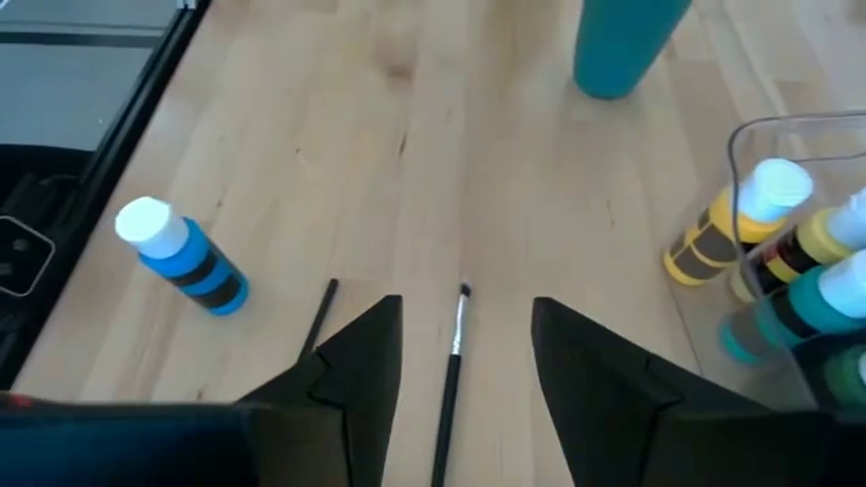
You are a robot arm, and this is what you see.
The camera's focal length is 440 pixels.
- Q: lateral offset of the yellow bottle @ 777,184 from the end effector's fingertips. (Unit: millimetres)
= right by 164
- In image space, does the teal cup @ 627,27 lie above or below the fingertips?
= Above.
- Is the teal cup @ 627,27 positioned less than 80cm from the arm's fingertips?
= Yes.
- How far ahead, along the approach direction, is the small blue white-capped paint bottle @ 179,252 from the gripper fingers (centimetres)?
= 12.2
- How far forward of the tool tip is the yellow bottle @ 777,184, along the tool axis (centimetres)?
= 12.1
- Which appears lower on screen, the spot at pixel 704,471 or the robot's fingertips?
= The spot at pixel 704,471.
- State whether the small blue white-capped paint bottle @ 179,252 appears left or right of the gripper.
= left
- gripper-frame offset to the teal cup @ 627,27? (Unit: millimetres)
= right by 134, up by 90, forward by 263
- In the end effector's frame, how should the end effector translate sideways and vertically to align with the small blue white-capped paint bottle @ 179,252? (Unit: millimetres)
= left by 146, down by 33
